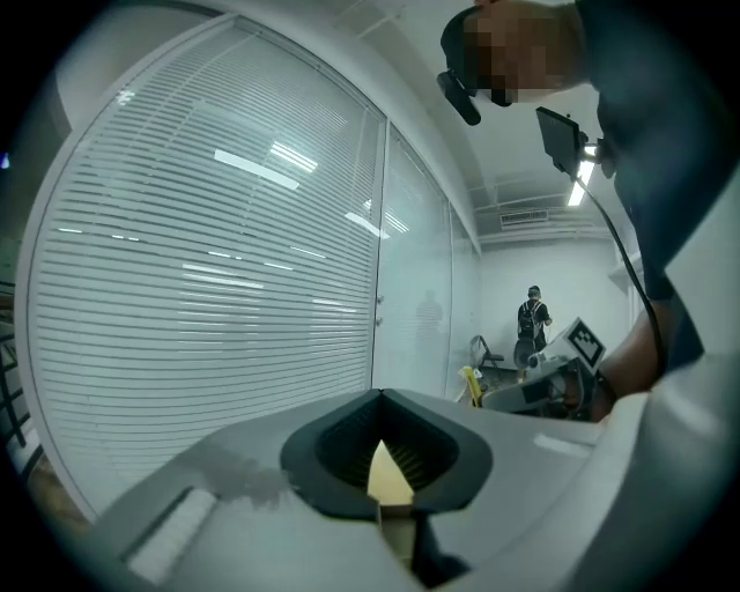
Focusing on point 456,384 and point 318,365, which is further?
point 456,384

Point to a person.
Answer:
[533,315]

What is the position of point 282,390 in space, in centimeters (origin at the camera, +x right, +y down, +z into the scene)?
(-28.4, 29.3, 47.3)

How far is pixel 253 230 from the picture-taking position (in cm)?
42.5

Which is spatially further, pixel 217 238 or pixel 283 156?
pixel 283 156

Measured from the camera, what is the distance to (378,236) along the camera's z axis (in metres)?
0.831

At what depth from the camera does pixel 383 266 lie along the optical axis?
85.2 cm

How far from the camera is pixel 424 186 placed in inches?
52.20

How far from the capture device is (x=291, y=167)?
1.618 feet

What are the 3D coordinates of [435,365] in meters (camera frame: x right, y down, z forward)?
(0.515, 0.574, 1.350)

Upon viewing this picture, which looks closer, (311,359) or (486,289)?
(311,359)

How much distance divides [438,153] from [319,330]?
243.0 cm

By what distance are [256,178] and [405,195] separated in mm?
914

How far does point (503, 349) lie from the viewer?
115.88 inches

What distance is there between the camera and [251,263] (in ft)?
1.396

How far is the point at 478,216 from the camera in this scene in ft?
11.041

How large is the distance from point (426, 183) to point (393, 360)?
4.852ft

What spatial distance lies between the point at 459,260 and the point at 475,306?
1279 mm
